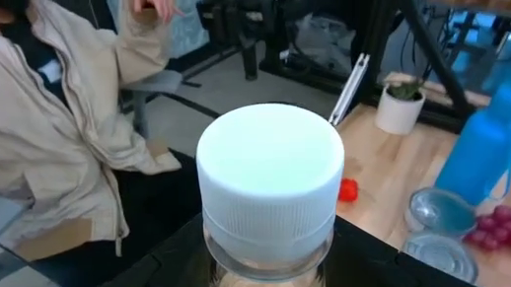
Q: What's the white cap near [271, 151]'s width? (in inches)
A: approximately 1.1 in
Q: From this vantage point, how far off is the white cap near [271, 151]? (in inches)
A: approximately 2.5 in
